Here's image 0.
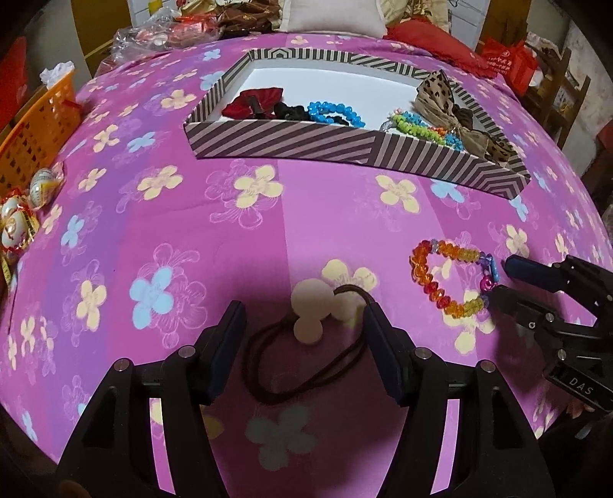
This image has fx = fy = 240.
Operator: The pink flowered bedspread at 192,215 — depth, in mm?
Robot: 153 mm
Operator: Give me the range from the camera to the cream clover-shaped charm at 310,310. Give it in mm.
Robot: 121 mm
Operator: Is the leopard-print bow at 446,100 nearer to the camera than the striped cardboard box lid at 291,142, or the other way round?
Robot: the striped cardboard box lid
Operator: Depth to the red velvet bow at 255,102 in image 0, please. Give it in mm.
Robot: 185 mm
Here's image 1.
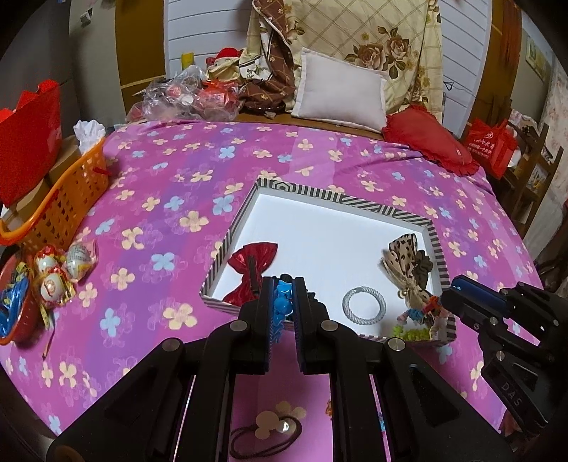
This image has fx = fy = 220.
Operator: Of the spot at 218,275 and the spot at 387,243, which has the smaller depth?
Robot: the spot at 218,275
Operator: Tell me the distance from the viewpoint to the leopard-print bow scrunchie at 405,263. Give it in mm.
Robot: 273 mm
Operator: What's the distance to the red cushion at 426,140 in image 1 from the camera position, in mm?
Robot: 620 mm
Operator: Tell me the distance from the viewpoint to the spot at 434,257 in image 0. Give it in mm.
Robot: 144 mm
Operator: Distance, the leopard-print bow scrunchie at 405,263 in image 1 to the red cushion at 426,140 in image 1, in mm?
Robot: 625 mm
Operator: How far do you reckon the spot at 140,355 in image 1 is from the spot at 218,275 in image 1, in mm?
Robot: 148 mm
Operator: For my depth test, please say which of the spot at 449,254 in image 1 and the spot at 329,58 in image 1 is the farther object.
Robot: the spot at 329,58 in image 1
